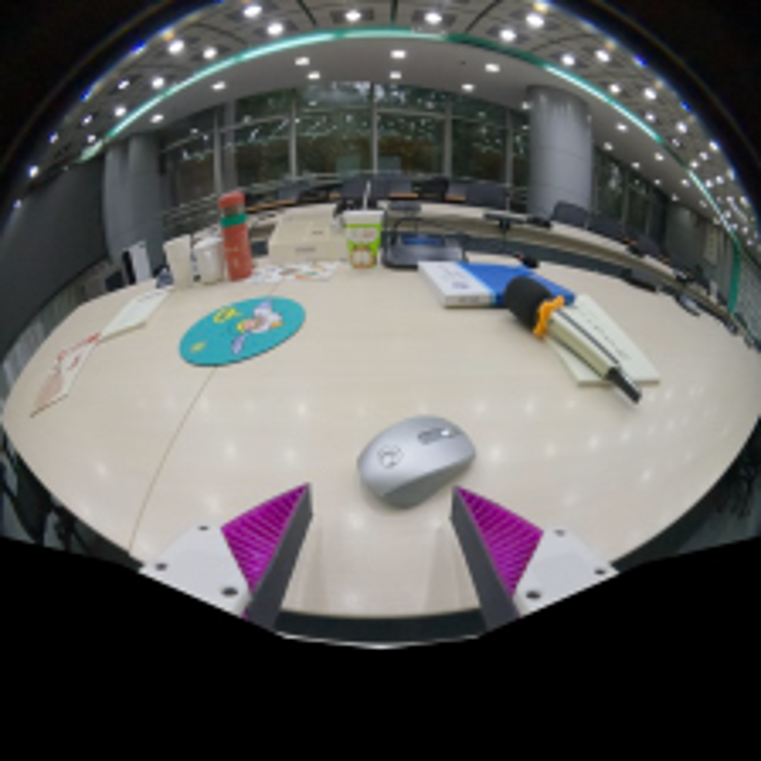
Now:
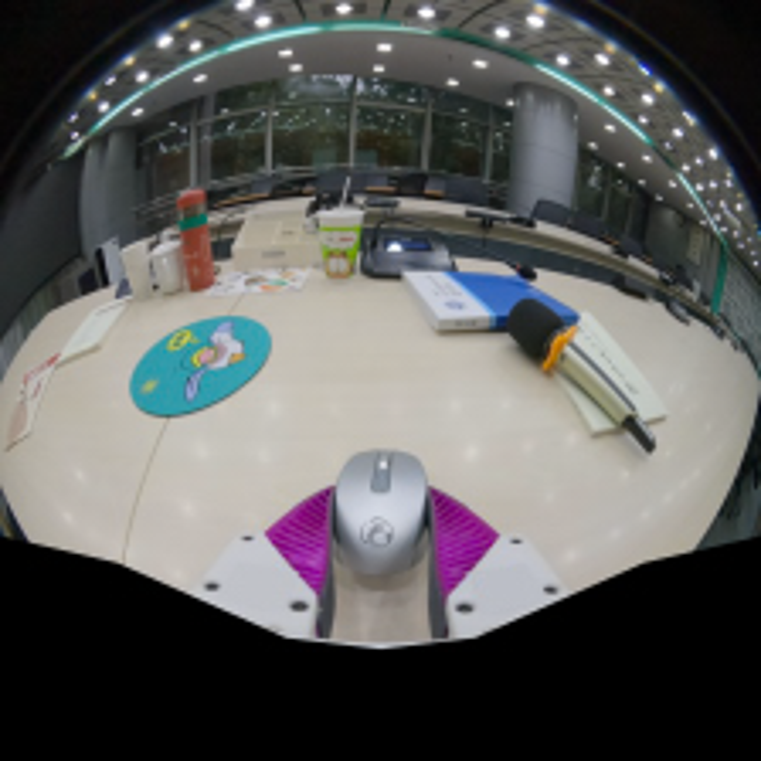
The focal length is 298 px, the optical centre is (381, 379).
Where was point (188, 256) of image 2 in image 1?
[229, 249]
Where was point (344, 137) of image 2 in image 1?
[367, 144]
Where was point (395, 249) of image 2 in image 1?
[413, 244]
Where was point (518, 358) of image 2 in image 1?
[514, 327]
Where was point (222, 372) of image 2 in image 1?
[264, 334]
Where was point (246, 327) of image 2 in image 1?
[283, 304]
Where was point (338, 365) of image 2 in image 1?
[360, 329]
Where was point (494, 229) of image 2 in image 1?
[511, 230]
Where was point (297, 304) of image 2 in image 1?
[326, 288]
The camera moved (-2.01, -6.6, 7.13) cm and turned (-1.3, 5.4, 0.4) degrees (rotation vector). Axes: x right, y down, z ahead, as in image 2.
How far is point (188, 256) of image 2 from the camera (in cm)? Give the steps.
In image 1: (229, 249)
Lens distortion: too large to triangulate
Depth ~ 48.0 cm
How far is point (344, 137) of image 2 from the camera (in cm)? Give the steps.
In image 1: (367, 144)
Lens distortion: too large to triangulate
Depth ~ 359.5 cm
